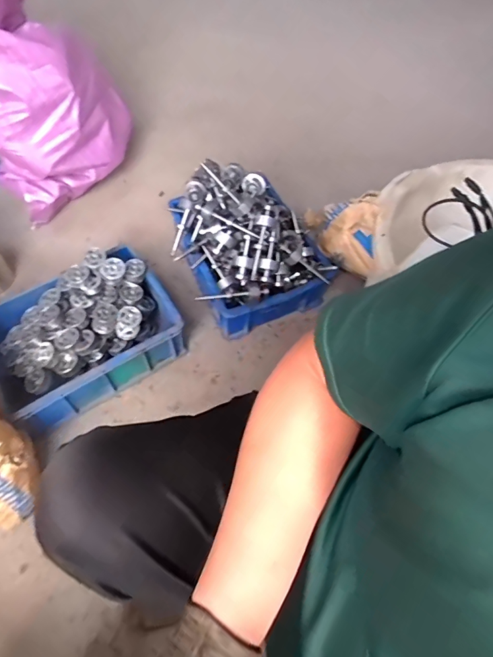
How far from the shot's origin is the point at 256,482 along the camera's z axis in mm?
388

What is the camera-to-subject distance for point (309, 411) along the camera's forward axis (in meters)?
0.39

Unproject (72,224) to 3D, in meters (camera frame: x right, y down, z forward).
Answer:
(-0.547, -0.327, 1.214)

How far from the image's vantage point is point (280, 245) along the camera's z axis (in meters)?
0.89

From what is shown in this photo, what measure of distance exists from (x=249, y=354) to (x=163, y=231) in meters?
0.49

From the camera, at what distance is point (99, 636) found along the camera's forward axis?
773 millimetres

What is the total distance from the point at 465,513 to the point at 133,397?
33.45 inches

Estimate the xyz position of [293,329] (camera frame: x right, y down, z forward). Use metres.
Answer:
(0.115, -0.003, 1.047)

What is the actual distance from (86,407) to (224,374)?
1.059ft

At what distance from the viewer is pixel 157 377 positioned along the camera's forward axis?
994 millimetres

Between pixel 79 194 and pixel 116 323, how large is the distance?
55.8 cm

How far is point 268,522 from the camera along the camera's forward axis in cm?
37.5

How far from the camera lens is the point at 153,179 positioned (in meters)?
1.27

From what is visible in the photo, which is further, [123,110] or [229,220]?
[123,110]

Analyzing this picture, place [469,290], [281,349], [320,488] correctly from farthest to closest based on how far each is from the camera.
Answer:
[281,349] > [320,488] > [469,290]

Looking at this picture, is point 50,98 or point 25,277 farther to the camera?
point 25,277

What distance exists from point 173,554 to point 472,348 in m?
0.35

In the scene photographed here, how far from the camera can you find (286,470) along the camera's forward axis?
390mm

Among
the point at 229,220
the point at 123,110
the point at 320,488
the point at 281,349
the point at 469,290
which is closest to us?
the point at 469,290

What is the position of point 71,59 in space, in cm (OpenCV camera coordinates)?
(-46.9, -72.0, 97.7)

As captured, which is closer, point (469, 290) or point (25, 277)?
point (469, 290)

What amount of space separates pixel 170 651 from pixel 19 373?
0.71m

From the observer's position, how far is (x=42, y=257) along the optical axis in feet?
3.70
